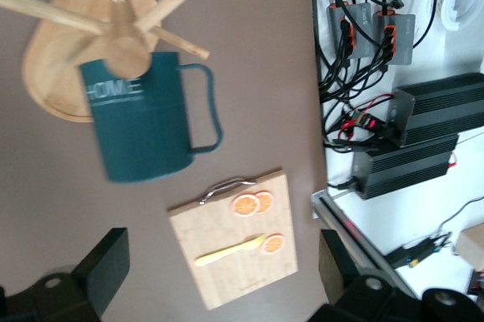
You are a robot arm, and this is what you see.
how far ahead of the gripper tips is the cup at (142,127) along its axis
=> 8.4 cm
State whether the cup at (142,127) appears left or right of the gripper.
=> left
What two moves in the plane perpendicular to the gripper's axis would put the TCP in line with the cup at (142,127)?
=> 6.7 cm to the left and 5.4 cm up
